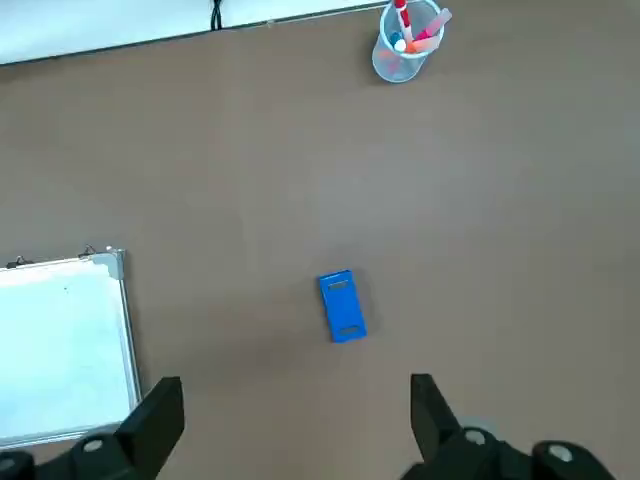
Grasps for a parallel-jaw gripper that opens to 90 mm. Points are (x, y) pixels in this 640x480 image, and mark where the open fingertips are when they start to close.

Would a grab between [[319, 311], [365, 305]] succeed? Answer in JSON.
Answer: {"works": true}

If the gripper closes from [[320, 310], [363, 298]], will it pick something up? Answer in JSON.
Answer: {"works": true}

